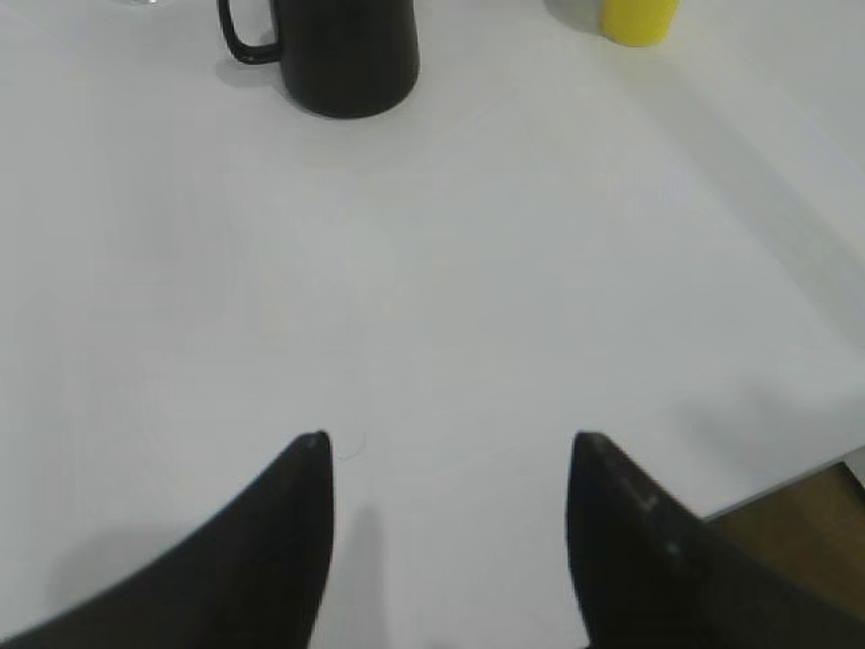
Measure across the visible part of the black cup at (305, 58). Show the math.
Actual size ≈ 11.3 cm
Edge pixels: (237, 58), (418, 58)
Apparent size = 418 − 237 = 181 px
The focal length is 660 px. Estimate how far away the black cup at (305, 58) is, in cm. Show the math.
Distance = focal length × actual size / apparent size = 660 × 11.3 / 181 = 41.2 cm
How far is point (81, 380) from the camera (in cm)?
31.6
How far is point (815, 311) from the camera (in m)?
0.33
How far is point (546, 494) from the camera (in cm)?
28.1
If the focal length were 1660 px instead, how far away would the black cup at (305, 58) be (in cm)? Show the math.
Distance = focal length × actual size / apparent size = 1660 × 11.3 / 181 = 103.6 cm
